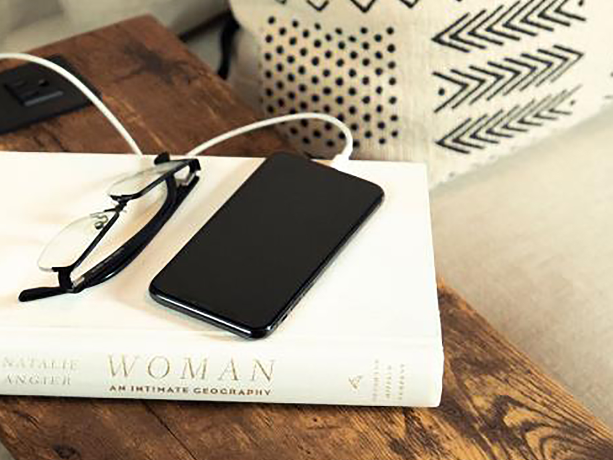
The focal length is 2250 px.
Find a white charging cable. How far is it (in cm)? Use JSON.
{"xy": [97, 101], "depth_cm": 125.5}
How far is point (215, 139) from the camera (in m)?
1.24
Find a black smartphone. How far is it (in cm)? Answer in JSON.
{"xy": [266, 245], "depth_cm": 115.2}
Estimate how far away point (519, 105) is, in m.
1.34
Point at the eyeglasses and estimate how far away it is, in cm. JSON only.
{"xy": [101, 224], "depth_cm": 116.1}
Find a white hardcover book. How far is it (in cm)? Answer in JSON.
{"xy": [179, 350], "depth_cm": 108.8}
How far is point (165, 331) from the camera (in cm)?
109.9
